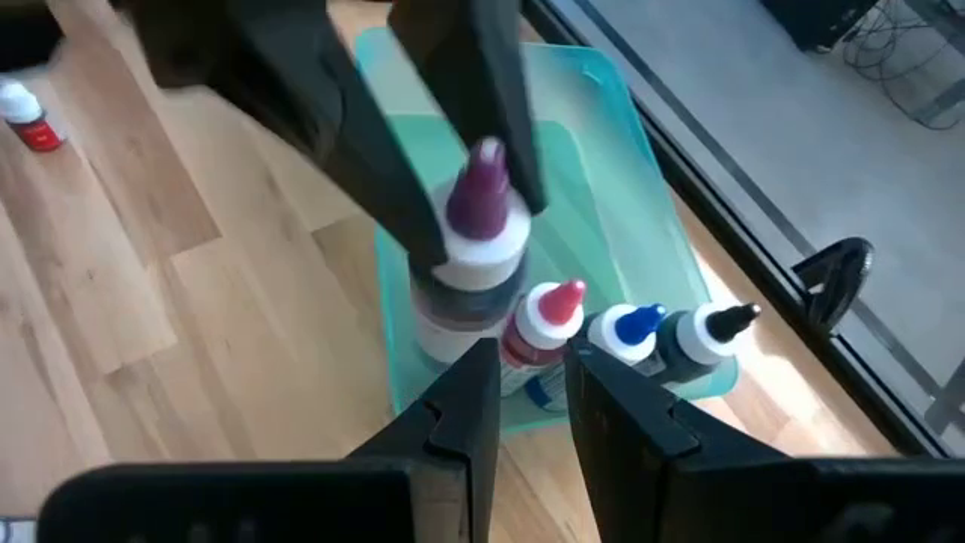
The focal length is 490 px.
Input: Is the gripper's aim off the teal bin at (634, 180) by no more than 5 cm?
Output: No
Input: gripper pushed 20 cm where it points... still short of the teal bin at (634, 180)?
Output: Yes
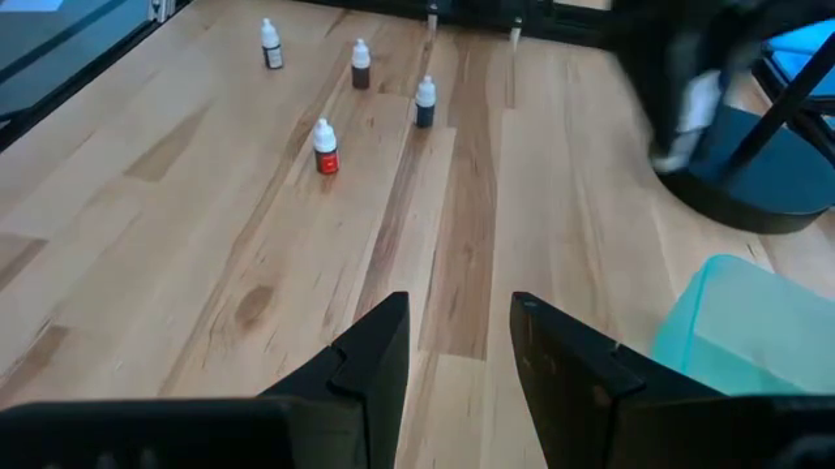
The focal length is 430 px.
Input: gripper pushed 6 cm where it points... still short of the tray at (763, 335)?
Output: Yes
